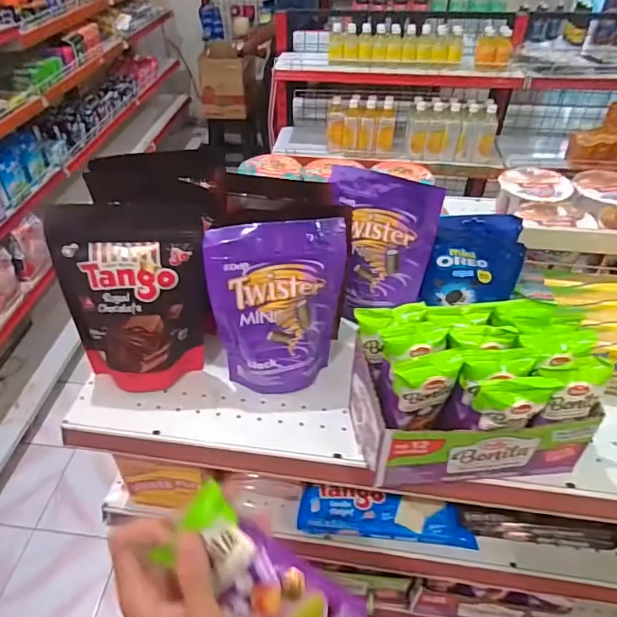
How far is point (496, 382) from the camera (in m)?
0.438
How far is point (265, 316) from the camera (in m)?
0.527
